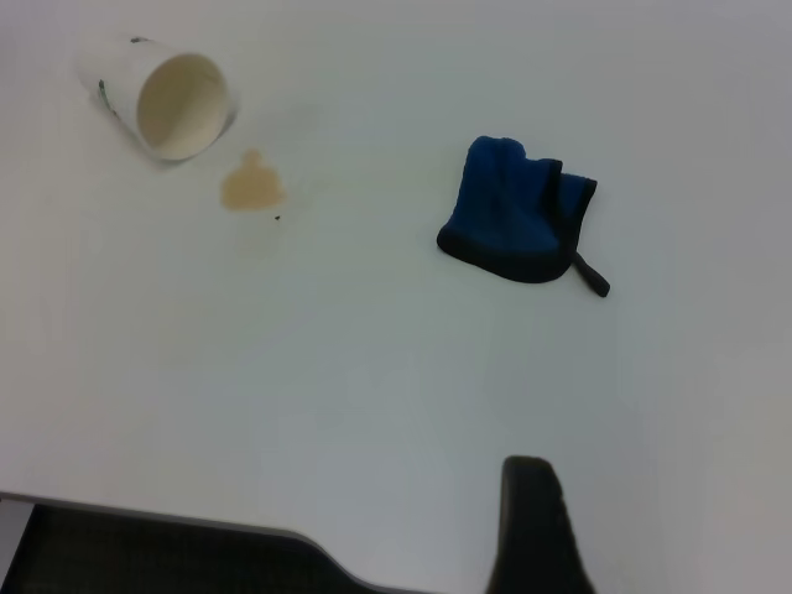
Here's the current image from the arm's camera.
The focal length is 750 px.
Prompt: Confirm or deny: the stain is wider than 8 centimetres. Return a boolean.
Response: False

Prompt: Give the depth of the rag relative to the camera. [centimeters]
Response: Around 58 centimetres.

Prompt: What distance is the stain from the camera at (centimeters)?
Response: Around 62 centimetres.

